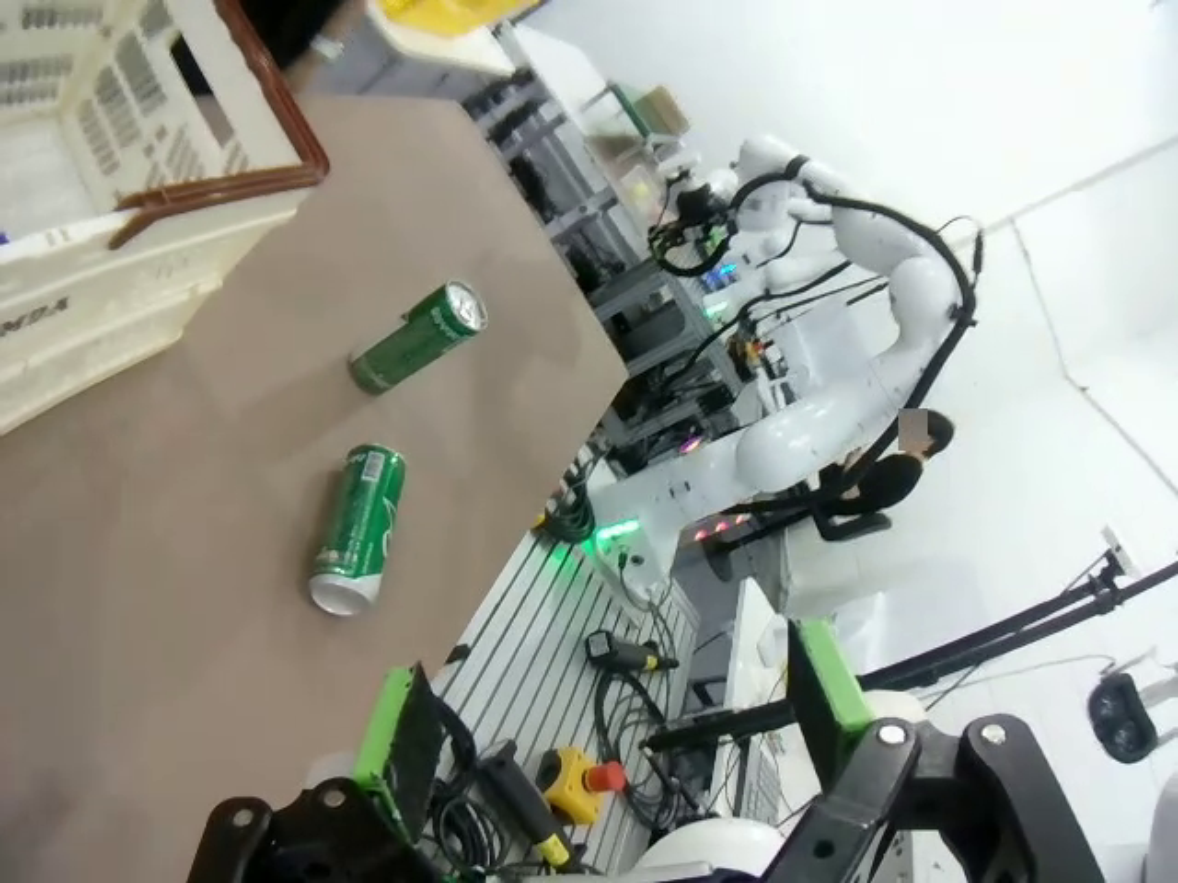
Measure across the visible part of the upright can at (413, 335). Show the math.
Real size: about 5.4 cm
Edge pixels: (403, 318), (431, 363)
Size in pixels = sqrt((431 - 403)^2 + (363 - 318)^2) = 53 px
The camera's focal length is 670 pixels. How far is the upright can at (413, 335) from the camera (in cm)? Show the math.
Depth = focal length * real size / size in pixels = 670 * 5.4 / 53 = 68.3 cm
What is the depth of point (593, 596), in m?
1.14
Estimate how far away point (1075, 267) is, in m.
3.62
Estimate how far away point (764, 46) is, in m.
3.44
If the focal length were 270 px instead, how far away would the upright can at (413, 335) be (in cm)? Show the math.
Depth = focal length * real size / size in pixels = 270 * 5.4 / 53 = 27.5 cm
